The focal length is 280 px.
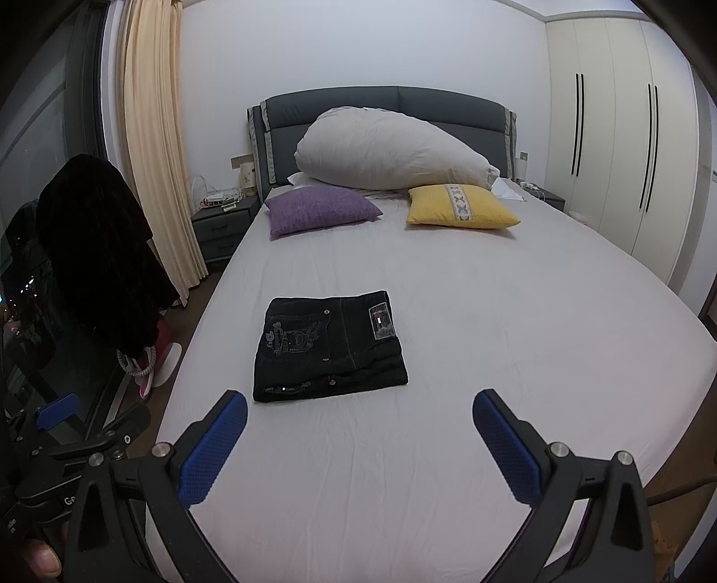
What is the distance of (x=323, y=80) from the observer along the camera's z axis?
1.450 m

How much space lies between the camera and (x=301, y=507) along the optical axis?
0.898 ft

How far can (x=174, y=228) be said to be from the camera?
4.709ft

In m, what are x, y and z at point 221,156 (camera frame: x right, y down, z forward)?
(-1.028, -1.142, 1.662)

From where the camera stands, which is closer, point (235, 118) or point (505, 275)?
point (505, 275)

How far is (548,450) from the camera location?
6.6cm

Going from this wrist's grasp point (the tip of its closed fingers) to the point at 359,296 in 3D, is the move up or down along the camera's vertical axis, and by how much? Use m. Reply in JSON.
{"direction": "up", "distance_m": 0.065}

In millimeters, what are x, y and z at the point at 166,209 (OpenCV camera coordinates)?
(-1192, -622, 1334)

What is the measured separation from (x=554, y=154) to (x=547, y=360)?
2666mm

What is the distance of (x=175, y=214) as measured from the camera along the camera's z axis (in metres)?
1.418

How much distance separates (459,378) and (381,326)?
0.561 feet

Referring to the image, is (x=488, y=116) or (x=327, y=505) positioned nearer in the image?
(x=327, y=505)

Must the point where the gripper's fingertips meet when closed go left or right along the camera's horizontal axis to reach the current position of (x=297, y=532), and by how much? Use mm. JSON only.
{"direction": "left", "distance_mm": 75}

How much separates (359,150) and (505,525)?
1.416m

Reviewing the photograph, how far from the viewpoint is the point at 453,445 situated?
0.334m

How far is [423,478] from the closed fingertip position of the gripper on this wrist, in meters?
0.260

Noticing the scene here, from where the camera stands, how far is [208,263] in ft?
6.064

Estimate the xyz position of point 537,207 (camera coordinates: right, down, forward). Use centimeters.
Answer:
(103.4, -59.2, 129.7)

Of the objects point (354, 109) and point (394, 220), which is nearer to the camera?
point (394, 220)

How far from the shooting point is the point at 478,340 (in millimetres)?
493

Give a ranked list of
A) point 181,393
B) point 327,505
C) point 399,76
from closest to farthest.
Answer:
1. point 327,505
2. point 181,393
3. point 399,76

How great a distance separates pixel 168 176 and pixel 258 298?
4.684ft

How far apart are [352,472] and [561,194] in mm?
2911

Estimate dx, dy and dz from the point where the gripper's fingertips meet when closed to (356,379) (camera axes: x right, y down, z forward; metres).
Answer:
(-0.005, 0.070, 0.287)

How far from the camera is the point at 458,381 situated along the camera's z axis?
16.61 inches

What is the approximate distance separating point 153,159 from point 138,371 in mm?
1209

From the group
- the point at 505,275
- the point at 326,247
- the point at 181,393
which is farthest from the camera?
the point at 326,247
